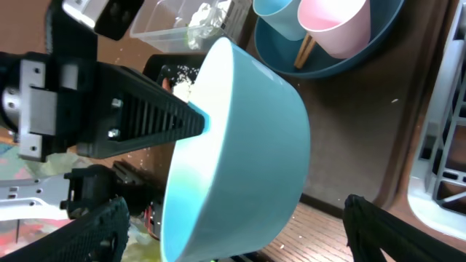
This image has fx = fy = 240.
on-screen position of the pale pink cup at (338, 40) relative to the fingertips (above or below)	above
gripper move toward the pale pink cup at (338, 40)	12 cm to the right, 5 cm up, 22 cm forward
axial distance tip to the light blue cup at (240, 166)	1 cm
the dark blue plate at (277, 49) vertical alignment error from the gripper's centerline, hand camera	3 cm up
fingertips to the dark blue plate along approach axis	33 cm
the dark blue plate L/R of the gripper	right
